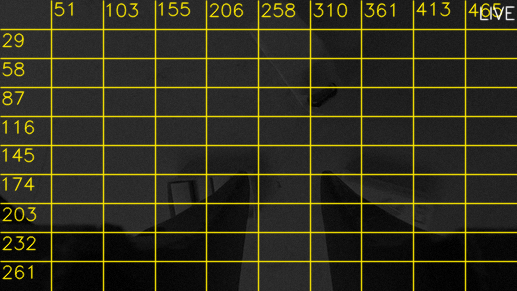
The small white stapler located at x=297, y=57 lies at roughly five inches from the camera.
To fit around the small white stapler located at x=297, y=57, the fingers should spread one inch.
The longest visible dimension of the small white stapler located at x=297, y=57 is three inches.
